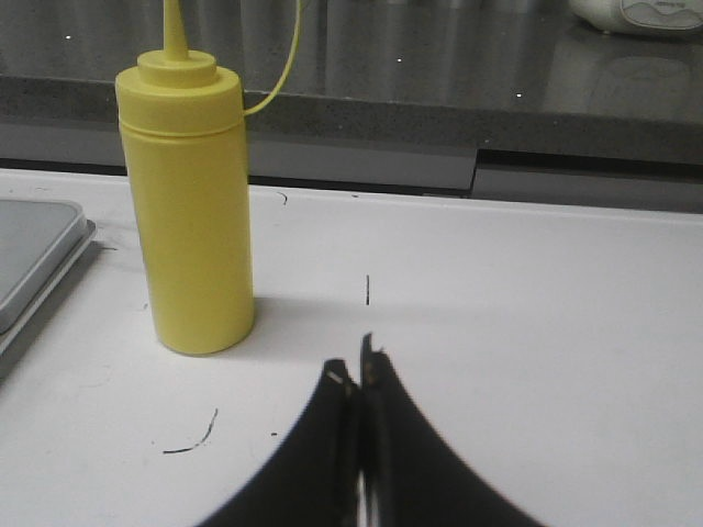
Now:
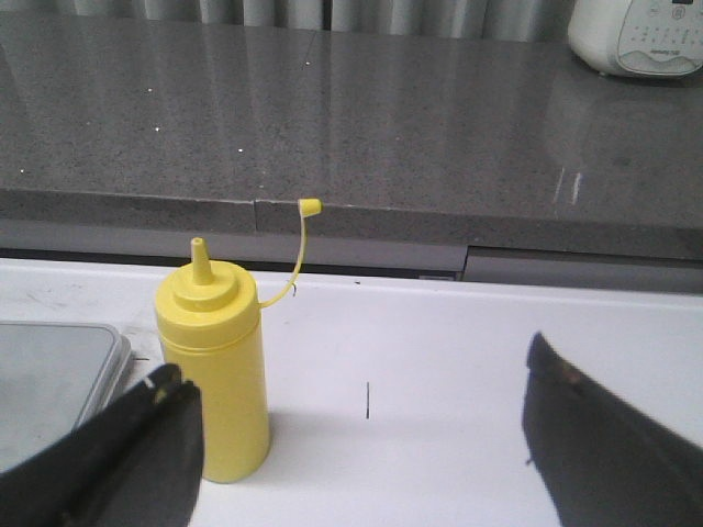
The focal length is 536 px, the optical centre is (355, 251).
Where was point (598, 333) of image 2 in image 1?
[622, 240]
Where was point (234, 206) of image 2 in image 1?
hidden
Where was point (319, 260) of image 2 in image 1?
[313, 175]
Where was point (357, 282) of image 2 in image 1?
[355, 196]
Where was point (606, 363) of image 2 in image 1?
[635, 265]
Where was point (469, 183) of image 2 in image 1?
[478, 90]
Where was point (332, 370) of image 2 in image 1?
[326, 264]
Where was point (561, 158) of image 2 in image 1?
[574, 78]
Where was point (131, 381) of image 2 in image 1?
[94, 266]
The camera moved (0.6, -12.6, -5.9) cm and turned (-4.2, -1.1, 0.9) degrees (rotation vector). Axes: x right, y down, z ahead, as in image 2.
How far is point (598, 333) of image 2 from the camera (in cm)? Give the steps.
Same point in image 1: (622, 240)
Lens distortion: small
Without the rotation = (622, 240) rotated by (4.2, 1.1, -0.9) degrees = (636, 196)
Shift in y = 196 - 333 = -137 px
Pixels from centre = 196 - 251 = -55 px
Depth = (focal length × move down - pixels from centre × move ahead) / shift = (536 × (-12.6) - (-55) × (-5.9)) / (-137) = (-6753.6 - 324.5) / (-137) = -7078.1 / (-137) = 51.7 cm
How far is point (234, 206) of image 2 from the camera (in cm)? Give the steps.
Same point in image 1: hidden, so can't triangulate
Depth ≈ 54.2 cm
